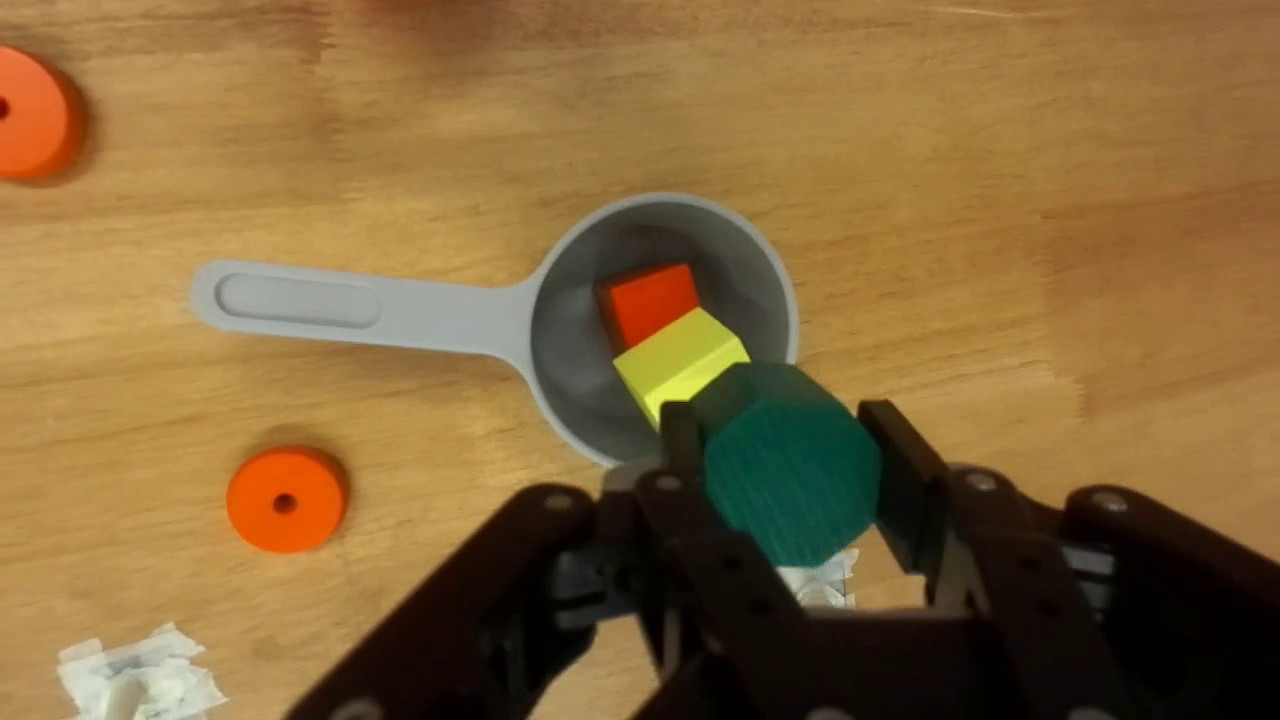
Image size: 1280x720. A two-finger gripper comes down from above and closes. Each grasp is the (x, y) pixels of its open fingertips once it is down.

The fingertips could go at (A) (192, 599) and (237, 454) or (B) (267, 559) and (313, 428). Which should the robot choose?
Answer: B

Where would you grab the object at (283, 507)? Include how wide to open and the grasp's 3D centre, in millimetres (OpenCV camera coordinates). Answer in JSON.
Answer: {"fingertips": [[205, 454], [371, 531]], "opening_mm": 59, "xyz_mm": [-121, 45, 252]}

